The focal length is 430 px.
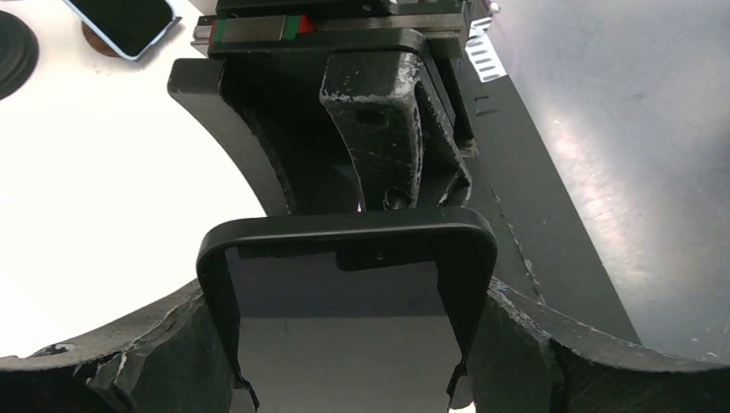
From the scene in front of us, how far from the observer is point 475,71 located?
0.451 meters

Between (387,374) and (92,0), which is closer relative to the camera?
(387,374)

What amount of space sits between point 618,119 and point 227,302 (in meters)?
0.457

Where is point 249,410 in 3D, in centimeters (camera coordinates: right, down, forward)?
(-3.7, 6.6, 13.5)

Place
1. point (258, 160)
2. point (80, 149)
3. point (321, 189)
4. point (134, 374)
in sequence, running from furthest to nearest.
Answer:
point (80, 149)
point (321, 189)
point (258, 160)
point (134, 374)

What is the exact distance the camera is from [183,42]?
1.512 feet

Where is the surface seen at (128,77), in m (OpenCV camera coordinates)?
(-0.250, -0.136, 0.448)

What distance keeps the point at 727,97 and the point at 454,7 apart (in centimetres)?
50.2

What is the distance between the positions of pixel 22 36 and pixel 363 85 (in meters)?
0.525

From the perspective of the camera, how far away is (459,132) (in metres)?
0.157

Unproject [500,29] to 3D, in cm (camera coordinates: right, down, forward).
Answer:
(14.7, -19.2, 47.0)

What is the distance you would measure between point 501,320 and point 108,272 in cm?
39.1

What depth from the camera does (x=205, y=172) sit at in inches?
16.33

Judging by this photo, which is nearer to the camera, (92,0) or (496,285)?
(496,285)

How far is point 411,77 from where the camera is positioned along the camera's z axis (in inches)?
3.77

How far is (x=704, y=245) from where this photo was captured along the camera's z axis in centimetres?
39.9

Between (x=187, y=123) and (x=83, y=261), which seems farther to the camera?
(x=187, y=123)

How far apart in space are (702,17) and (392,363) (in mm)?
567

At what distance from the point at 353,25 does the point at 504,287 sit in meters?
0.078

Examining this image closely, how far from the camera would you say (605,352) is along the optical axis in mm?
72

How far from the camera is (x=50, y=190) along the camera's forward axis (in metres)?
0.408

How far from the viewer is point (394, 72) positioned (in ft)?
0.309

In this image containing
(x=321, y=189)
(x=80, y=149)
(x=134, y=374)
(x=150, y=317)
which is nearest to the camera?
(x=134, y=374)
